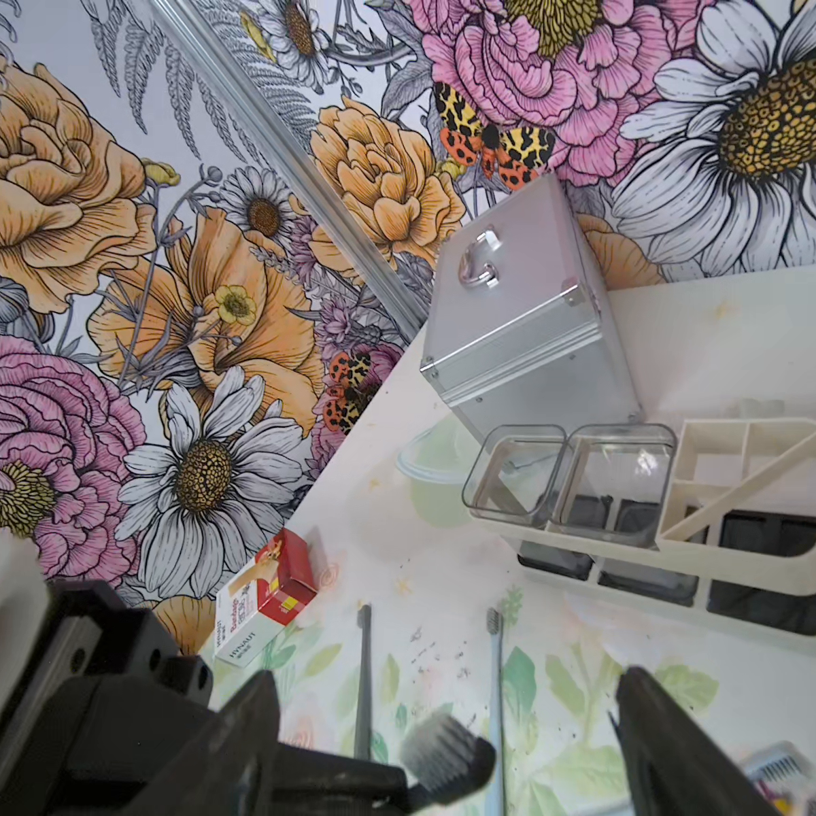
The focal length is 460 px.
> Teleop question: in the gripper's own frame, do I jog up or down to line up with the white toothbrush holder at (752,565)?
It's down.
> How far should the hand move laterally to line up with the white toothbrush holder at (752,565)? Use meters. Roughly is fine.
Around 0.15 m to the right.
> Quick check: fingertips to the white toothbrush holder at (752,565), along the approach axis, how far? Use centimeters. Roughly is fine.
11 cm ahead.
